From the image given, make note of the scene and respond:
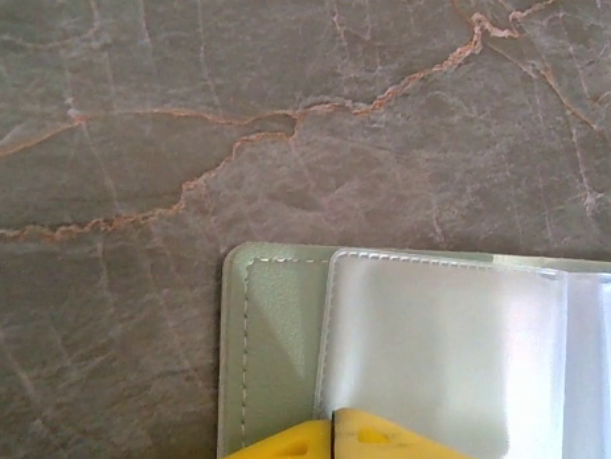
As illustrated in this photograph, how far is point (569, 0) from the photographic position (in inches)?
5.23

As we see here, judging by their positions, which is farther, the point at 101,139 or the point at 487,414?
the point at 487,414

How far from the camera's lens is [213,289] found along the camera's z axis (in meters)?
0.09

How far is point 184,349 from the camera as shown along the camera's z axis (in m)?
0.09

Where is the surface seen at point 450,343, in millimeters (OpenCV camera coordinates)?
(30, 24, 106)

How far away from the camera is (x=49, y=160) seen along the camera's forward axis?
8.1 cm

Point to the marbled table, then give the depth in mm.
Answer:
[183, 87], 90 mm

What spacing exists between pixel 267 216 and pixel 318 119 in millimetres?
22

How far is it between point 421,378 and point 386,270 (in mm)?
23

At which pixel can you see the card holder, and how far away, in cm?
(487,367), 10.9 cm

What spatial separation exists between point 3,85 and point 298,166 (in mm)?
48

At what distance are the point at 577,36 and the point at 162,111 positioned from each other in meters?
0.11

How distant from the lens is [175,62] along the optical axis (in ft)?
0.30

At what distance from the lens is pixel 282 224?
0.10 metres

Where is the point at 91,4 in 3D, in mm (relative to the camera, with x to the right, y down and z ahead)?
(-34, -36, 85)

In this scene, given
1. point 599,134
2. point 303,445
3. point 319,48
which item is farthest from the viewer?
point 599,134

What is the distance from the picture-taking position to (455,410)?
0.345 ft

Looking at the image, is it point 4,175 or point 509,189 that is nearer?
point 4,175

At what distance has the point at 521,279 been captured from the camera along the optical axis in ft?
0.38
